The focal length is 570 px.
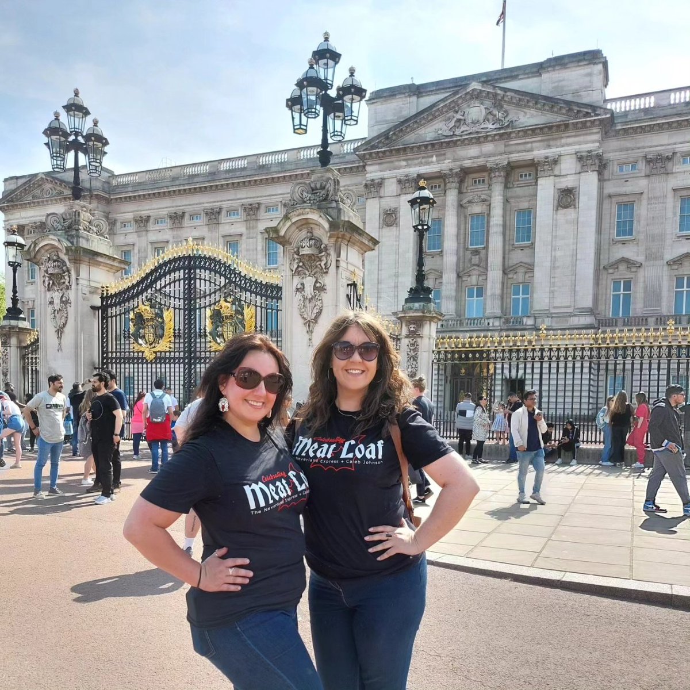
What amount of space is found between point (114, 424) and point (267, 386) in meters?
6.90

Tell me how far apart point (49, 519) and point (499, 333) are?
95.5 ft

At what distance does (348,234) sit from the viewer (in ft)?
33.4

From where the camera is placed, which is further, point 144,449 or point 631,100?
point 631,100

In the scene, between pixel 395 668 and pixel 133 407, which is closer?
pixel 395 668

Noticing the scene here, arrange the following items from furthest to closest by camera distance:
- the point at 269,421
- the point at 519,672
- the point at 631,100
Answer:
1. the point at 631,100
2. the point at 519,672
3. the point at 269,421

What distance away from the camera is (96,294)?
548 inches

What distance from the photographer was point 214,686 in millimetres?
3473

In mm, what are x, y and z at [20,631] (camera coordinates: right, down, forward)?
(-2332, 2063, 4074)

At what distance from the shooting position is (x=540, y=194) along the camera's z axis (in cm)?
3447

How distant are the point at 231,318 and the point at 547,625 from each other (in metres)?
9.97

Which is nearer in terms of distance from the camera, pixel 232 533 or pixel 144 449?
pixel 232 533

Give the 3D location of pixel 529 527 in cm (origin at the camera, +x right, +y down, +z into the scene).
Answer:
(237, 234, 725)

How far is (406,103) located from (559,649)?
128 feet

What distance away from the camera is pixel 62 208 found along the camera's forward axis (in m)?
46.8

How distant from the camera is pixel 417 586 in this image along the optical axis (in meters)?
2.28

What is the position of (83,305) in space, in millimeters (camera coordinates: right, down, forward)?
(-6228, -952, 13492)

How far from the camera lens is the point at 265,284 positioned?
38.9ft

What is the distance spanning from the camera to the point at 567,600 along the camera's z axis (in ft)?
16.1

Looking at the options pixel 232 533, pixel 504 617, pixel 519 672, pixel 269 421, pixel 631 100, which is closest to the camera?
pixel 232 533

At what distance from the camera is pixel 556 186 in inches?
1341

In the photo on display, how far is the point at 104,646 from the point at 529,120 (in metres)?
36.6

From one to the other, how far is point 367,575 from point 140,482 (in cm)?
852
